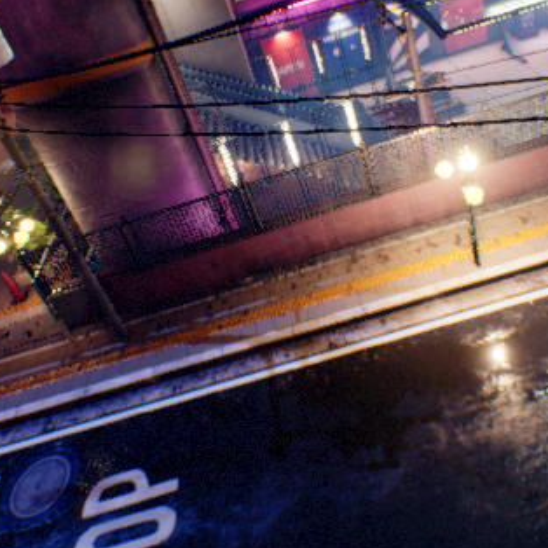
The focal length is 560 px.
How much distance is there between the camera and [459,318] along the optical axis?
10147 mm

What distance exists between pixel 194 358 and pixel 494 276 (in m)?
5.80

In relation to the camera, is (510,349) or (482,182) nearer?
(510,349)

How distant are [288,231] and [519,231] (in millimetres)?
4579

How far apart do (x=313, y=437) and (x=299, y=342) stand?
195cm

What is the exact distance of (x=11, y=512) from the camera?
10108 mm

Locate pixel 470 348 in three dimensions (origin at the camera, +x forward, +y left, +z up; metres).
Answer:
(9.64, -3.27, -1.13)

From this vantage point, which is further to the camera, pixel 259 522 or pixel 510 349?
pixel 510 349

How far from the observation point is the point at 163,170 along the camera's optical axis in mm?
12389

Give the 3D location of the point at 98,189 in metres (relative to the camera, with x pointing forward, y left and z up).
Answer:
(12.56, 3.96, 2.00)

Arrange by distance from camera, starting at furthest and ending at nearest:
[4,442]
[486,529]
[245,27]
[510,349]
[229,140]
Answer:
[245,27] → [229,140] → [4,442] → [510,349] → [486,529]

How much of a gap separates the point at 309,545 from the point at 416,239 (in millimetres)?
6024

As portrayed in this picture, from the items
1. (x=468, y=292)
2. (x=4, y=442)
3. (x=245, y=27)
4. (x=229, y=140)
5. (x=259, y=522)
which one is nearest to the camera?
(x=259, y=522)

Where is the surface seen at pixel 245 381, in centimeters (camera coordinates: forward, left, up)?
(1061, 50, -180)

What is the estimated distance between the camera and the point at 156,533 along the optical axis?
356 inches

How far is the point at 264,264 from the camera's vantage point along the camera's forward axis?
12209 mm

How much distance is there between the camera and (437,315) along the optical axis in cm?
1035

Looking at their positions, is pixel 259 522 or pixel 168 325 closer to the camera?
pixel 259 522

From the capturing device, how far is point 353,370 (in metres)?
10.0

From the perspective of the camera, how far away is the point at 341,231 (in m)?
11.8

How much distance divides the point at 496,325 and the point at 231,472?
4.95 m

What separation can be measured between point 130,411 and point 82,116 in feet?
19.5

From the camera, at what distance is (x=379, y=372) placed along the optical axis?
9.85 metres
